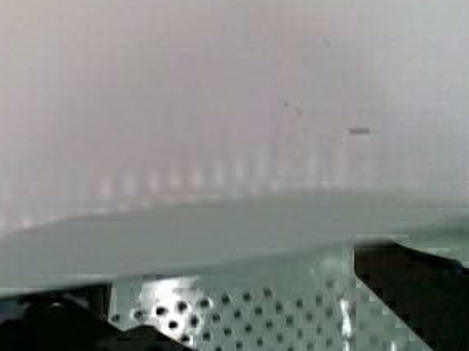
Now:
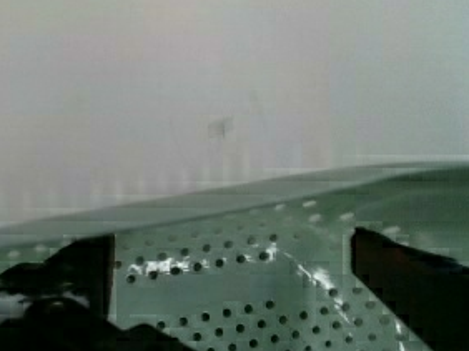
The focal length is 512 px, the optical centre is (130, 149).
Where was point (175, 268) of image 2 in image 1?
out of view
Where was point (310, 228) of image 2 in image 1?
out of view
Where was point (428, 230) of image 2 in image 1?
out of view
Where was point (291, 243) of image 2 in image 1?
out of view
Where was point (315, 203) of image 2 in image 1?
out of view
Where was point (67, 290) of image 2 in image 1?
on the gripper
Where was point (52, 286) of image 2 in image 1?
on the gripper
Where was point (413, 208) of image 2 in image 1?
out of view
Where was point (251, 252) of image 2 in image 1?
out of view
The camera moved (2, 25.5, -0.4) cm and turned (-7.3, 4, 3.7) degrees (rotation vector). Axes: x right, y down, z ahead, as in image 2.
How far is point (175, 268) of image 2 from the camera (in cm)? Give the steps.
Same point in image 1: out of view, so can't triangulate
Depth by eye ≈ 20.0 cm
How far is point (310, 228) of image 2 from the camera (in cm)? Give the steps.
Same point in image 1: out of view, so can't triangulate
Depth by eye ≈ 19.9 cm
